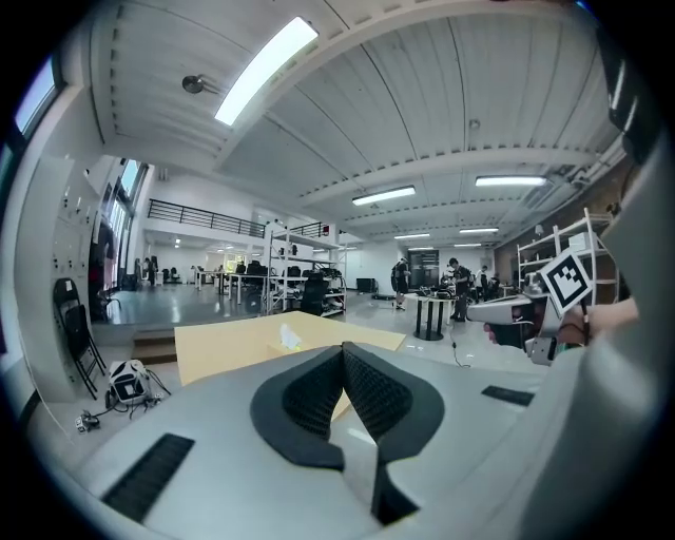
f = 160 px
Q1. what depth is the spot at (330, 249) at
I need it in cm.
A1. Approximately 443.6 centimetres.

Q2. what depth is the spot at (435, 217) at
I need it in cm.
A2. Approximately 422.8 centimetres.

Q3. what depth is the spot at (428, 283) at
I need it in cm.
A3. Approximately 541.7 centimetres.

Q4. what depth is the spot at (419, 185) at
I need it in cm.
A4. Approximately 268.5 centimetres.

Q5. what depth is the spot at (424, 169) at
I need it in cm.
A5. Approximately 196.0 centimetres.

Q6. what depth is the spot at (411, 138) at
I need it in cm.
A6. Approximately 159.6 centimetres.

